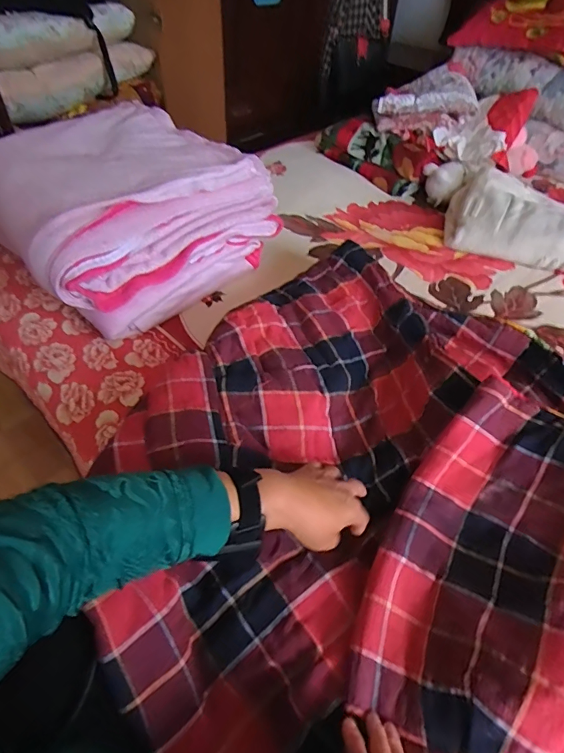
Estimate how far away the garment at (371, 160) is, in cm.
129.2
